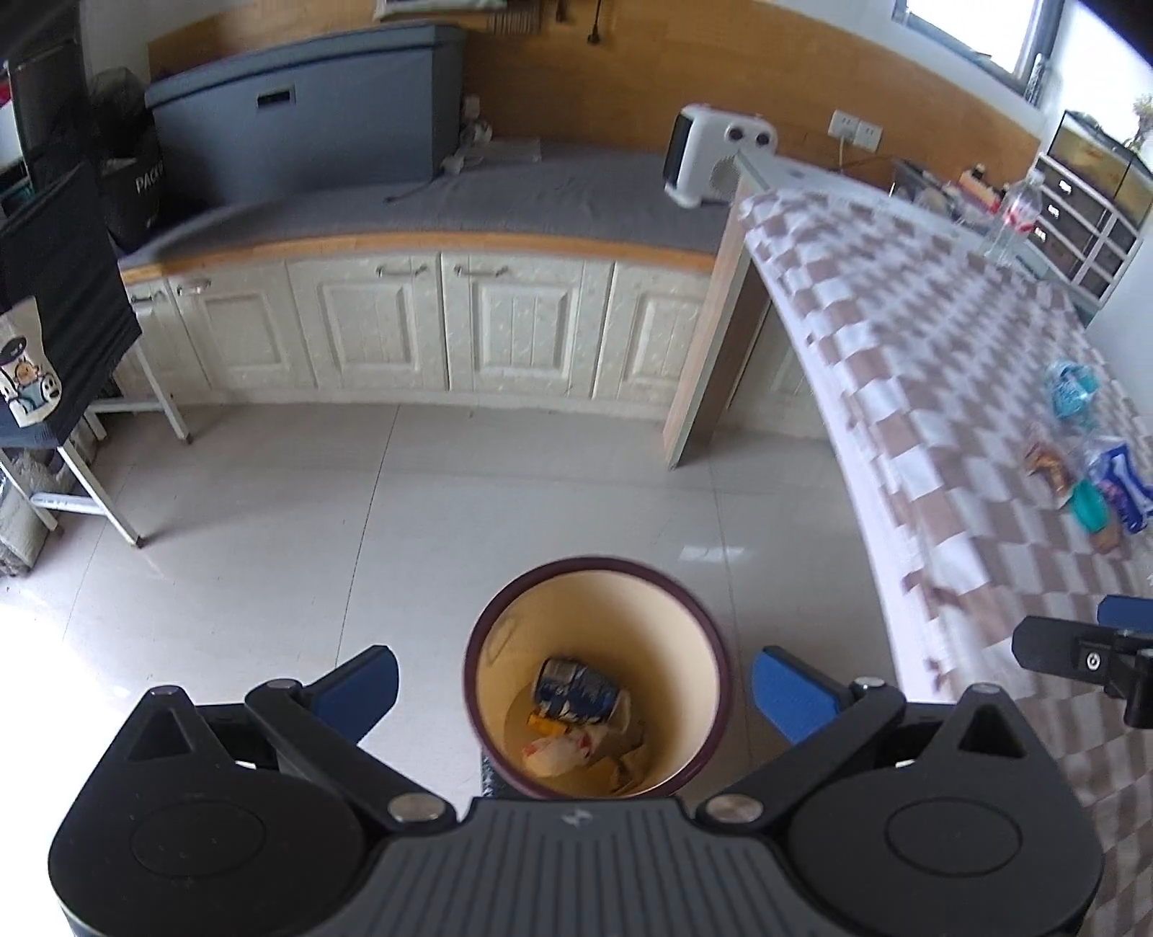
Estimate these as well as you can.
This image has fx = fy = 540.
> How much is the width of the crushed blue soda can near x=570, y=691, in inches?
Just about 4.0 inches.
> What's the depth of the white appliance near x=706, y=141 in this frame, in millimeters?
862 millimeters.
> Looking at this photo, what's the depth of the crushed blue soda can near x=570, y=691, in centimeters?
The camera is 63.1 centimeters from the crushed blue soda can near x=570, y=691.
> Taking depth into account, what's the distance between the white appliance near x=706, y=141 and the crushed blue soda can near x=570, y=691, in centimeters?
approx 104.1 centimeters
